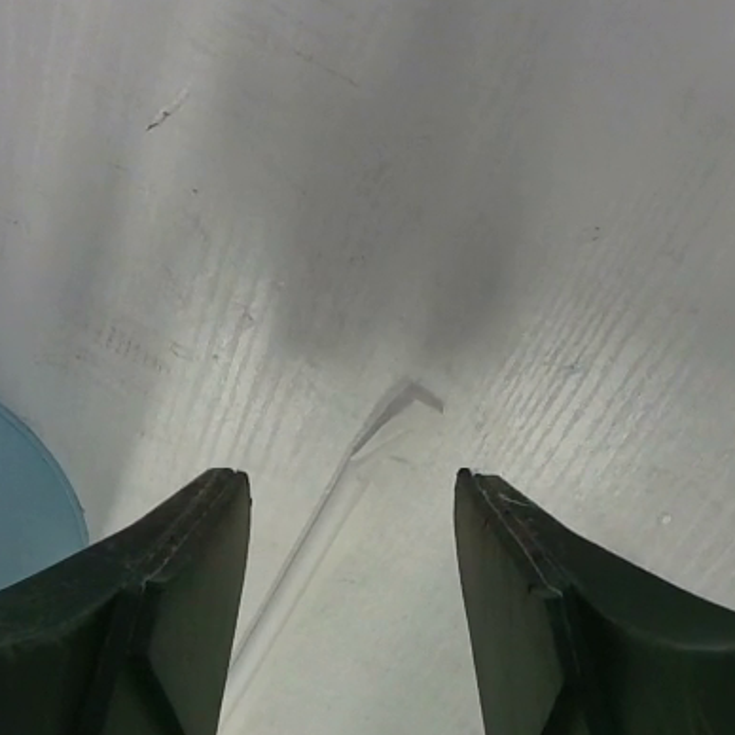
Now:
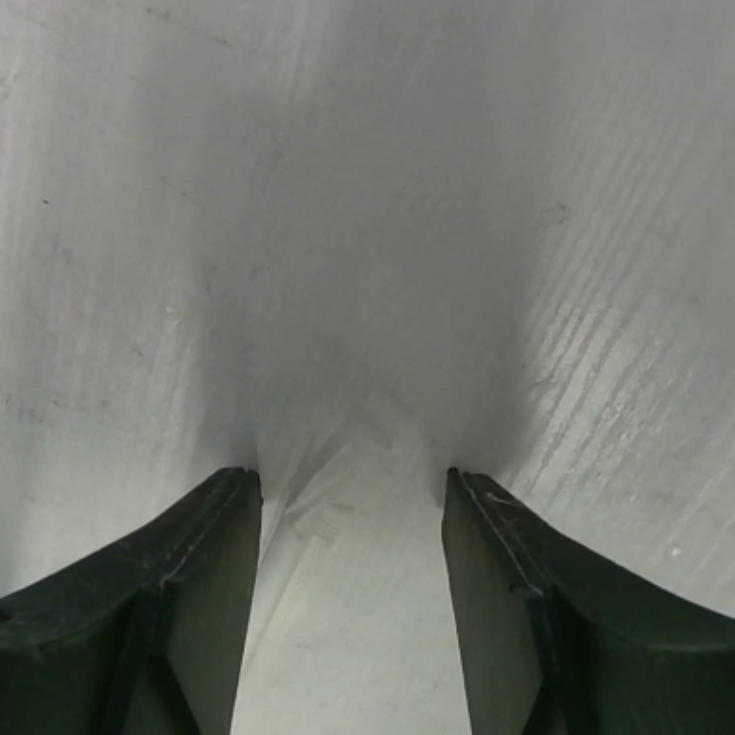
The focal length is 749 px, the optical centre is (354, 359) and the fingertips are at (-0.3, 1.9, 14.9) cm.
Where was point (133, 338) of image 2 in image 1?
[247, 304]
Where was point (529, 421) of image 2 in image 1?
[555, 398]
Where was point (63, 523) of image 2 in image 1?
[163, 458]
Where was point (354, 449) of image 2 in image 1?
[412, 411]
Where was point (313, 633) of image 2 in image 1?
[358, 570]
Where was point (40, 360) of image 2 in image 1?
[168, 317]
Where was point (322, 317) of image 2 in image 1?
[400, 300]
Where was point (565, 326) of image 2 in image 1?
[590, 323]
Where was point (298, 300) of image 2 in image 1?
[382, 285]
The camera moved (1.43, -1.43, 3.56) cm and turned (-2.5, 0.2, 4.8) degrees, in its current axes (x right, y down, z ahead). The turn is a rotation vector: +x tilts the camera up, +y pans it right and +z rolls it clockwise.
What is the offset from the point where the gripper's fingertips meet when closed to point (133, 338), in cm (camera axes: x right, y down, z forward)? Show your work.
Same point in image 1: (247, 304)
Lens distortion: small
With the camera's turn undone = (247, 304) rotated by (2.5, -0.2, -4.8) degrees = (238, 280)
Shift in x = 238 − 133 = 105 px
Pixels from centre = 238 − 354 = -116 px
Depth = (focal length × move right − pixels from centre × move ahead) ÷ shift = (749 × 1.43 − (-116) × 3.56) ÷ 105 = (1071.07 − (-412.96)) ÷ 105 = 1484.03 ÷ 105 = 14.1 cm
Right of the camera = (x − centre x) × depth ÷ focal length = (133 − 354) × 14.1 ÷ 749 = -4.2 cm
Down from the camera = (y − centre y) × depth ÷ focal length = (338 − 359) × 14.1 ÷ 749 = -0.4 cm
From the fingertips = (right, down, depth) − fingertips = (-4.2, -0.4, 14.1) − (-0.3, 1.9, 14.9) = (-3.9, -2.3, -0.8) cm
Would the fingertips close on that exact spot? no
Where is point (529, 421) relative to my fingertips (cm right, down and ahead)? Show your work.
Same point in image 1: (555, 398)
Lens distortion: small
With the camera's turn undone = (555, 398) rotated by (2.5, -0.2, -4.8) degrees = (553, 348)
Shift in y = 348 − 421 = -73 px
Pixels from centre = 348 − 359 = -11 px
Depth = (focal length × move down − pixels from centre × move ahead) ÷ shift = (749 × (-1.43) − (-11) × 3.56) ÷ (-73) = (-1071.07 − (-39.16)) ÷ (-73) = -1031.91 ÷ (-73) = 14.1 cm
Right of the camera = (x − centre x) × depth ÷ focal length = (529 − 354) × 14.1 ÷ 749 = 3.3 cm
Down from the camera = (y − centre y) × depth ÷ focal length = (421 − 359) × 14.1 ÷ 749 = 1.2 cm
From the fingertips = (right, down, depth) − fingertips = (3.3, 1.2, 14.1) − (-0.3, 1.9, 14.9) = (3.6, -0.7, -0.8) cm
Would the fingertips close on that exact spot? maybe
